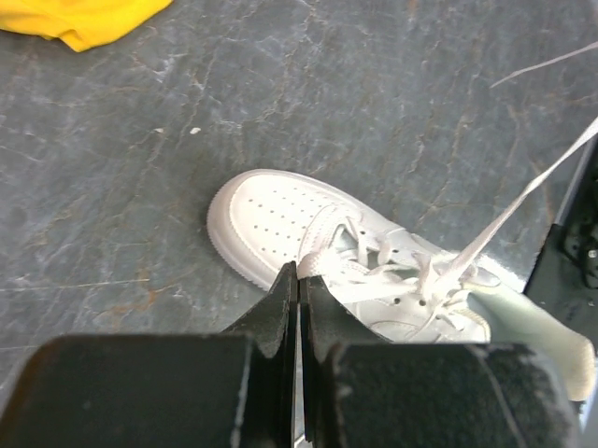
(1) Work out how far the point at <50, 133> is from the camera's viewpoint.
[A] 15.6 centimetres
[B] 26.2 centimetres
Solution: [B]
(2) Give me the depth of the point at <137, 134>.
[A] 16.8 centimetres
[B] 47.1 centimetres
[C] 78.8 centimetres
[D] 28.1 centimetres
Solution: [D]
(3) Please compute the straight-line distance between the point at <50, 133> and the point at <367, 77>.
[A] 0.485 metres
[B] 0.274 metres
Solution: [B]
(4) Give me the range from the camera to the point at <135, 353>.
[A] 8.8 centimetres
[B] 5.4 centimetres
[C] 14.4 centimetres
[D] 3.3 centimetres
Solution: [D]
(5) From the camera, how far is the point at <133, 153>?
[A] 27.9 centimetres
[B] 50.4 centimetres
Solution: [A]
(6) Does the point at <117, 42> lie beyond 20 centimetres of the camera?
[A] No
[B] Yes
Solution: [B]
